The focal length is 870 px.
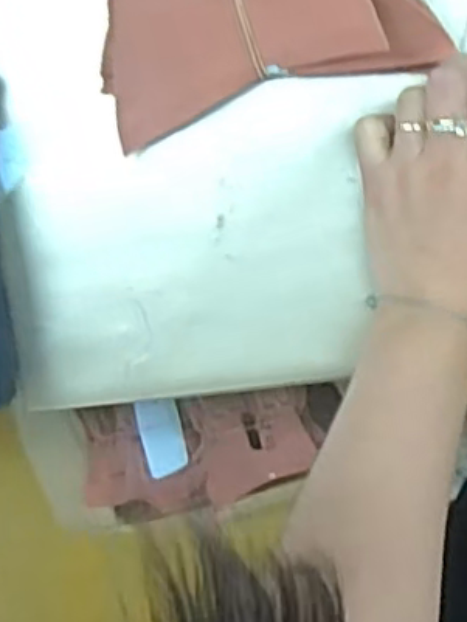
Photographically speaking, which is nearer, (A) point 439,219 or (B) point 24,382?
(A) point 439,219

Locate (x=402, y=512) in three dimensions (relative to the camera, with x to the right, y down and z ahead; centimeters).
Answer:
(6.2, 7.2, 32.5)

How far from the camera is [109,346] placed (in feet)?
1.573

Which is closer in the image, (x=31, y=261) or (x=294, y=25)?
(x=294, y=25)

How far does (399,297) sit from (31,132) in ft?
0.714

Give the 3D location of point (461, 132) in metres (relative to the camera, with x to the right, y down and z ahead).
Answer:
(0.102, -0.079, 0.378)

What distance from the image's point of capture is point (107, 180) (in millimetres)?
461

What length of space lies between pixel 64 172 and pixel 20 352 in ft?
0.328

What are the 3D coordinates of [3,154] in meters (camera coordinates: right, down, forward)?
(-0.124, -0.085, 0.473)

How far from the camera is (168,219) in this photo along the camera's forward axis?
0.458m

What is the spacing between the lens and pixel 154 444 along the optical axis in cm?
108.3

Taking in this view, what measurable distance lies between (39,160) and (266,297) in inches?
5.63

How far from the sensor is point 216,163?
0.452 meters

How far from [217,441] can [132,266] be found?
63.4 cm

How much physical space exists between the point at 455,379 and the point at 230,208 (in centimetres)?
14.9

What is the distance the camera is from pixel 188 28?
0.398 metres

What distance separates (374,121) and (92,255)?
0.546 ft

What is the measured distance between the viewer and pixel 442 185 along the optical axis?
0.387 m

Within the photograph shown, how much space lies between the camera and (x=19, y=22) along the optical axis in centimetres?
46.1

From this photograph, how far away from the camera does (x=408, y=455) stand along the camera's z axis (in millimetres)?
342
